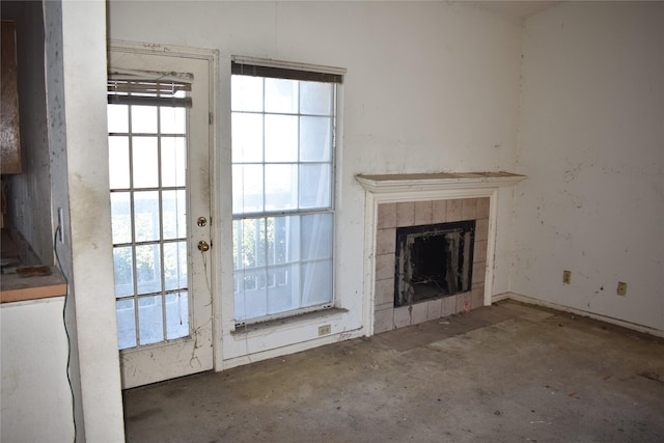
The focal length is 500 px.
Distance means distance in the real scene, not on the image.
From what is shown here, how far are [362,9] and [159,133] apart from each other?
1.68 m

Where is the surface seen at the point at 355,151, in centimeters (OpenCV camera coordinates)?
(17, -51, 366)

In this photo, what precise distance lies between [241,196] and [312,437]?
59.2 inches

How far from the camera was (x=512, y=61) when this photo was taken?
4590 millimetres

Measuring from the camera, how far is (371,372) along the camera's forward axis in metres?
3.30

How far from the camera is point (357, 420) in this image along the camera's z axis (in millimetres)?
2730

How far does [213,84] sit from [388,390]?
2.13 meters

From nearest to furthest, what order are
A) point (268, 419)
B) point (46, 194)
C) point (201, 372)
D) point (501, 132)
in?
point (46, 194)
point (268, 419)
point (201, 372)
point (501, 132)

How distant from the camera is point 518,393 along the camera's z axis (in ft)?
10.0

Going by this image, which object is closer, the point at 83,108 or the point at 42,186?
the point at 83,108

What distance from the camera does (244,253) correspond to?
10.8 feet

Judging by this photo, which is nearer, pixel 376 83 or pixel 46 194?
pixel 46 194

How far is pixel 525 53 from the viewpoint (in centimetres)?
463

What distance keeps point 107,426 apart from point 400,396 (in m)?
1.73

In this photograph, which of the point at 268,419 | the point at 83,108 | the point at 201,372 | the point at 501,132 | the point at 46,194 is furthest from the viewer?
the point at 501,132

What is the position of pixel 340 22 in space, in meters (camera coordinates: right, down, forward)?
(0.06, -1.37, 3.45)

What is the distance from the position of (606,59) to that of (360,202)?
7.77 feet

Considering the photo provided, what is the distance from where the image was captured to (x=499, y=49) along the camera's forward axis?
4.46 m

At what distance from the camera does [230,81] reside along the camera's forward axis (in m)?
3.06

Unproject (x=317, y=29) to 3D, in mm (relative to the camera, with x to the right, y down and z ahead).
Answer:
(-93, -1280, 3354)

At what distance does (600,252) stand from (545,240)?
0.49 metres

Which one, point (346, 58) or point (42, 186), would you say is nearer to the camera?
point (42, 186)

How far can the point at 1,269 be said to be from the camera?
6.23 ft
